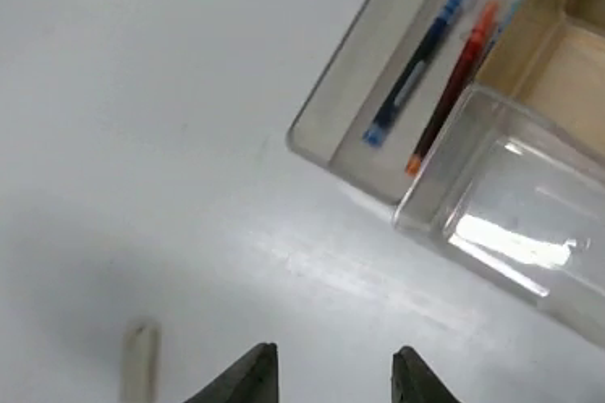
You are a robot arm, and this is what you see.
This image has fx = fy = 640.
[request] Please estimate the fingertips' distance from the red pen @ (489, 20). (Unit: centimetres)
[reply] 29.1
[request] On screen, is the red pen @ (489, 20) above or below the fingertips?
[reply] above
